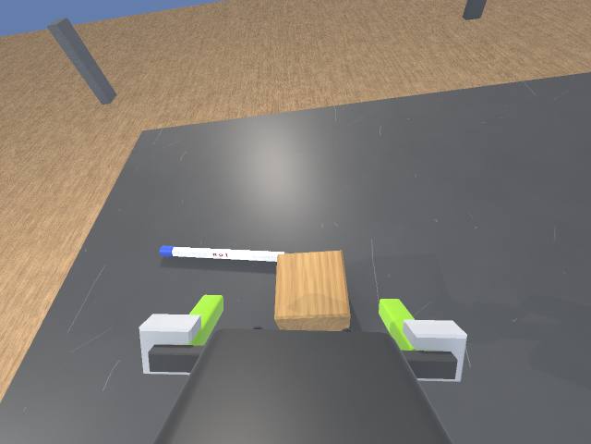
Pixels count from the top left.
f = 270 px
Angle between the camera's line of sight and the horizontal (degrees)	52
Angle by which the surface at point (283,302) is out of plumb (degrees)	90
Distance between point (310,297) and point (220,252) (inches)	4.5
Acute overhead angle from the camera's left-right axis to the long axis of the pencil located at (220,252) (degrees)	7
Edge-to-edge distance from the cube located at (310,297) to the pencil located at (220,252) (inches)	0.7
